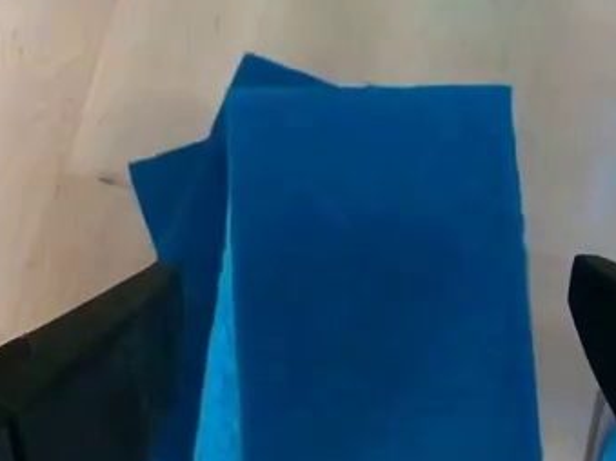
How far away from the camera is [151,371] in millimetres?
93

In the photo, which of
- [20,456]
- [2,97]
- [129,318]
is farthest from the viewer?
[2,97]

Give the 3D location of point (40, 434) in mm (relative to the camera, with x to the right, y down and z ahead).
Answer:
(-28, 21, 65)

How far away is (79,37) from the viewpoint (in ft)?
0.58

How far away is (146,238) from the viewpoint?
0.585 ft

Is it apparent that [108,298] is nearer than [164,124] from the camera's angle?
Yes

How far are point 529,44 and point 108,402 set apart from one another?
171mm

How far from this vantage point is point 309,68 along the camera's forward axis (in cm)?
18.4

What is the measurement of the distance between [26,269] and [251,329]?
0.10 meters

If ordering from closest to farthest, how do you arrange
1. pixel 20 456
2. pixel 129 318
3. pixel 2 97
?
1. pixel 20 456
2. pixel 129 318
3. pixel 2 97

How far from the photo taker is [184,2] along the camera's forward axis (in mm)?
180

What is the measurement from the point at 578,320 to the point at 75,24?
159 mm

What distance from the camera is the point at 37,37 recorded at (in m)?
0.18

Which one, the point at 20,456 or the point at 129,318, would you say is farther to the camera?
the point at 129,318

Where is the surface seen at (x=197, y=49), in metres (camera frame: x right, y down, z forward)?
(-0.034, -0.056, 0.181)

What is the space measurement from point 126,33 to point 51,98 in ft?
0.10

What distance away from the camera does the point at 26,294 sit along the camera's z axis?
0.17m

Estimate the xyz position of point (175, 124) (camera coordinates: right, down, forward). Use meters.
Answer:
(-0.040, -0.032, 0.180)

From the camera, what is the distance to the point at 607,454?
0.18 m

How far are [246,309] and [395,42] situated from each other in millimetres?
113

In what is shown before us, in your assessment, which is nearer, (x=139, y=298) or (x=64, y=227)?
(x=139, y=298)

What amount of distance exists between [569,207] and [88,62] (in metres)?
0.16

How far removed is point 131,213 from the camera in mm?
178
